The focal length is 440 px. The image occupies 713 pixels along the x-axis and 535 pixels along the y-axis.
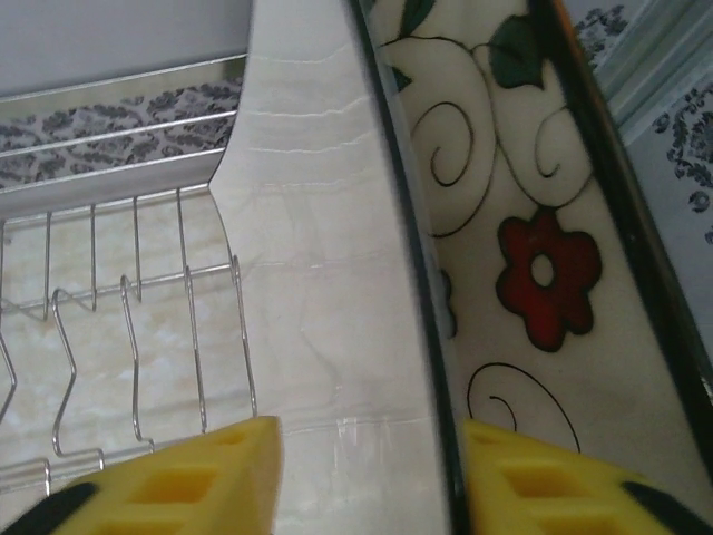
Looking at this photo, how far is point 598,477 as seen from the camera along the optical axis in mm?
65

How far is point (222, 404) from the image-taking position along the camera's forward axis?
0.288 meters

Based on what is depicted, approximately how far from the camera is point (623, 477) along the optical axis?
0.213 feet

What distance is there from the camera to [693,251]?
0.288 m

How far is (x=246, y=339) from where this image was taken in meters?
0.295

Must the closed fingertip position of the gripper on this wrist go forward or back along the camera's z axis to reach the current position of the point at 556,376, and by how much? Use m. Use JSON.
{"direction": "forward", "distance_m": 0.018}

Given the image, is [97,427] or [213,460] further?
[97,427]

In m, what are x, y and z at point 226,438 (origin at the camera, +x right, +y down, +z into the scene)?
(-0.024, 0.030, 0.080)

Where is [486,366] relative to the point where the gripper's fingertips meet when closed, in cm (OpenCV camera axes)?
(3.9, -0.6, 4.2)

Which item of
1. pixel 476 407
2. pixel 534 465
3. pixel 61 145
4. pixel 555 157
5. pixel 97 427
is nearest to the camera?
pixel 534 465

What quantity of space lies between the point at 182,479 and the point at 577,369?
89mm

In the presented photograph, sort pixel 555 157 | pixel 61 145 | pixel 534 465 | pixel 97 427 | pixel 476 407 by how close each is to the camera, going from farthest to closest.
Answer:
pixel 97 427
pixel 61 145
pixel 476 407
pixel 555 157
pixel 534 465

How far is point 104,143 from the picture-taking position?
0.267 metres

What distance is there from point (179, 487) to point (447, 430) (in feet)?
0.160

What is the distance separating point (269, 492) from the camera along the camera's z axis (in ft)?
0.272

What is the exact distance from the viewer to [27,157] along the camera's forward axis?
0.264m

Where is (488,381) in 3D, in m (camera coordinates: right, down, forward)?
(0.041, 0.034, 0.135)

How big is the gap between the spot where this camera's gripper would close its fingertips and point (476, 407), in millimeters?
60

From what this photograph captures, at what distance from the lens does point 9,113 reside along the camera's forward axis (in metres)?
0.230

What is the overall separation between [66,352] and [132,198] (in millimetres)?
116

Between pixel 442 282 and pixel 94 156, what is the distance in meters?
0.246

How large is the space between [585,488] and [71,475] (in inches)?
12.55

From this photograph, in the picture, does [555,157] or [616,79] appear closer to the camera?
[555,157]

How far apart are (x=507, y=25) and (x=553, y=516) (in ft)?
0.366

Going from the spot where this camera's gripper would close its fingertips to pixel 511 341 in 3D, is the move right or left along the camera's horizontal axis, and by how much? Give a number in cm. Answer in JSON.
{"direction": "right", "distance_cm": 4.4}

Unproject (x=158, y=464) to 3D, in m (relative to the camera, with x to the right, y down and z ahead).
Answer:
(-0.032, 0.031, 0.070)
